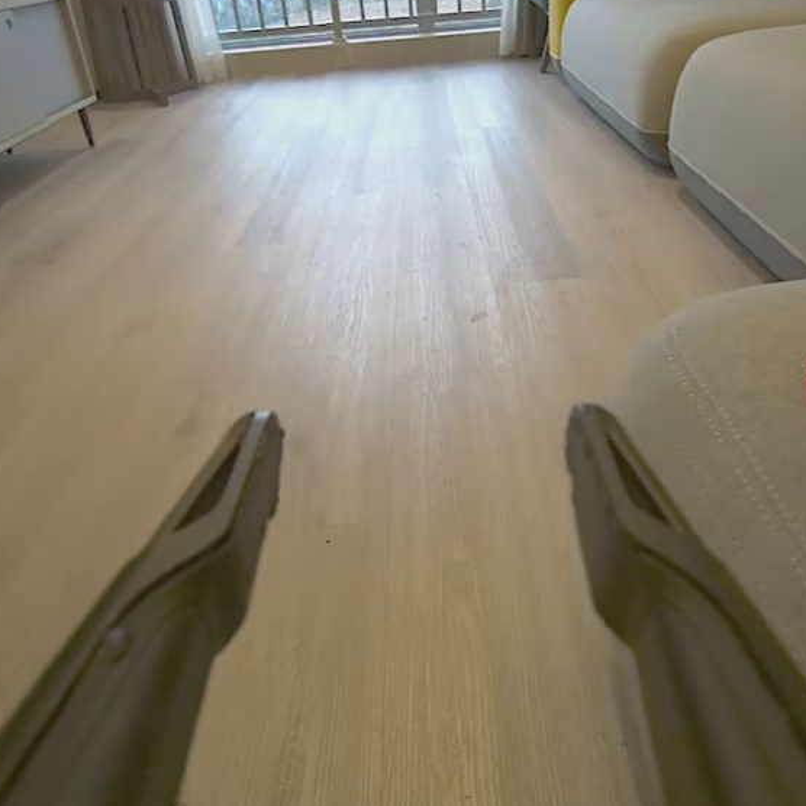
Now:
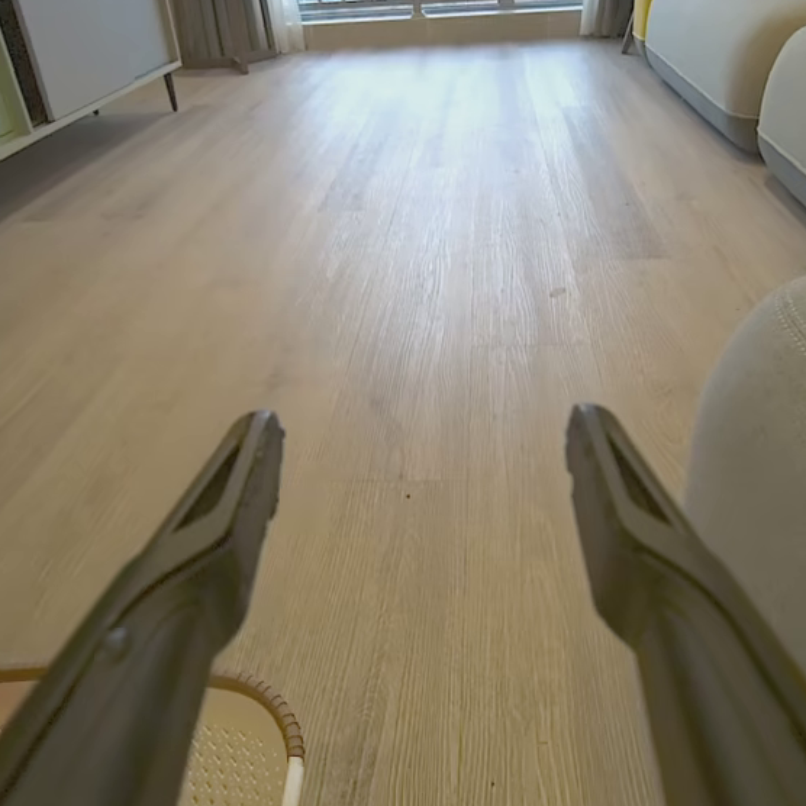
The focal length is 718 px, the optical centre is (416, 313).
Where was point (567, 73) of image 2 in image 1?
[487, 93]
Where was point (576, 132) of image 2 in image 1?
[496, 153]
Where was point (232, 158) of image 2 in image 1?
[151, 194]
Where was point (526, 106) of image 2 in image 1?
[448, 128]
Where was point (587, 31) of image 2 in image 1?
[506, 51]
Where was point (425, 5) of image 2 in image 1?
[346, 30]
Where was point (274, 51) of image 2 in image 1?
[195, 81]
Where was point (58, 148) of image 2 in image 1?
out of view
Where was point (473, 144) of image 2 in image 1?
[396, 168]
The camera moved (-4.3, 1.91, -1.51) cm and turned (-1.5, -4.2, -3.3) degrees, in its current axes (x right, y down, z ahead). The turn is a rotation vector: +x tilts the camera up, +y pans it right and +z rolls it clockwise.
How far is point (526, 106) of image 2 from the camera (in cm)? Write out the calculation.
Match in image 1: (448, 128)
Lens distortion: small
Corrected for the turn = (448, 128) rotated by (1.5, 4.2, 3.3) degrees = (513, 110)
Disparity in x = 513 - 526 = -13 px
Pixels from centre = 513 - 416 = 97 px
Depth = (focal length * move right - pixels from centre * move ahead) / disparity = (718 * (-4.3) - 97 * (-1.51)) / (-13) = (-3087.4 - (-146.47)) / (-13) = -2940.93 / (-13) = 226.2 cm
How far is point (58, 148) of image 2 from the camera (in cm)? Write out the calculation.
Match in image 1: out of view, so can't triangulate
Depth: about 231.4 cm
